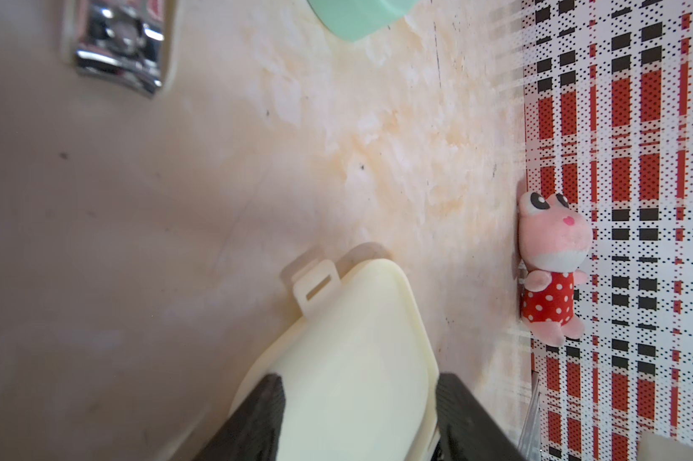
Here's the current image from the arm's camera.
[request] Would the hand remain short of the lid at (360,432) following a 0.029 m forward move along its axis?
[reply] no
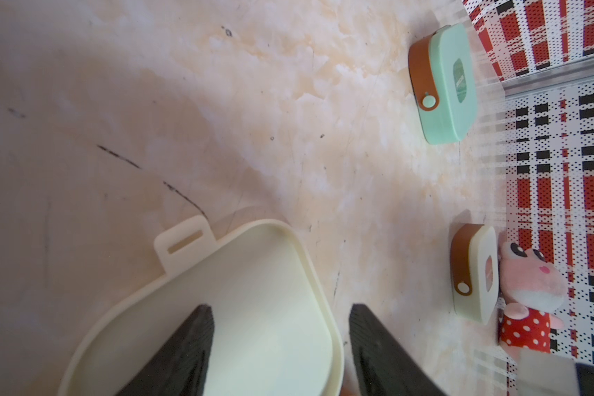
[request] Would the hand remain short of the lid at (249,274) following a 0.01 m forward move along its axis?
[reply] yes
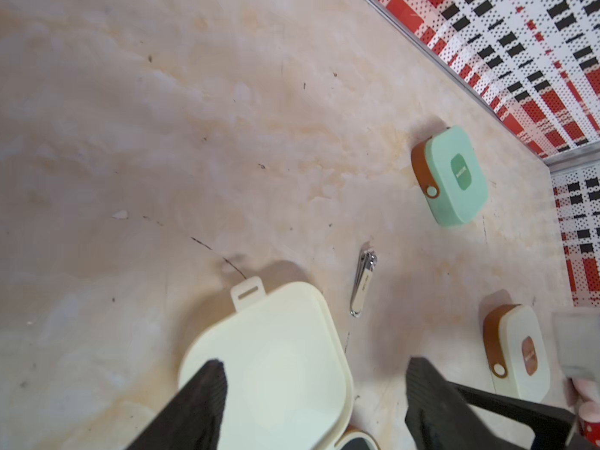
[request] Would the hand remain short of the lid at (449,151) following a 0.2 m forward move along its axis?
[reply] yes
